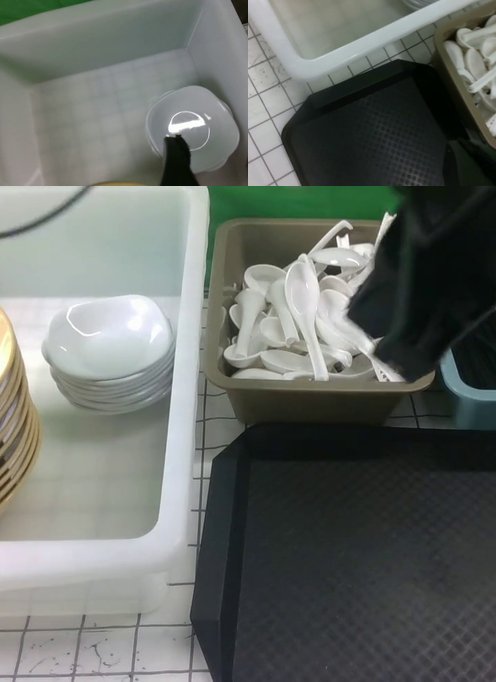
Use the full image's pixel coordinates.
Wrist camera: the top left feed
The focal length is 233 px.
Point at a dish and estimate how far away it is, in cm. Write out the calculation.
Location: (205, 106)
Opposite edges: (156, 102), (229, 157)
Size in pixels = sqrt((229 - 156)**2 + (157 - 102)**2) = 91 px
True size ~ 12.7 cm
Distance = focal length * true size / size in pixels = 233 * 12.7 / 91 = 32.5 cm
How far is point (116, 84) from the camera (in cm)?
46.2
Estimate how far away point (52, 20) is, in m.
0.338
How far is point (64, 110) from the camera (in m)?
0.458
